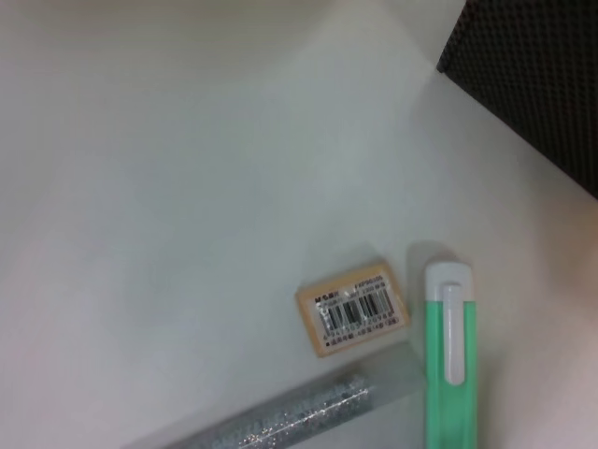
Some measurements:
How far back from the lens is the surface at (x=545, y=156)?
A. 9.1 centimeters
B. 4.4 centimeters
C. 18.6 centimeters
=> C
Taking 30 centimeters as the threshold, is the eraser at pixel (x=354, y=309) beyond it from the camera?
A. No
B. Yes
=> A
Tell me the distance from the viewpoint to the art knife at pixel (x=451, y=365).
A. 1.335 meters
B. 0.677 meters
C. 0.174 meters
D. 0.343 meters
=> C
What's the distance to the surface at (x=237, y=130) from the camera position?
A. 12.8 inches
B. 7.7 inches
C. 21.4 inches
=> B
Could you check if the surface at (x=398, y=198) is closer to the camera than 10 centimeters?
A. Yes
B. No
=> B
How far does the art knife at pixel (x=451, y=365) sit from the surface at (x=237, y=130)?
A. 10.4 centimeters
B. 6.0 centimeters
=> A
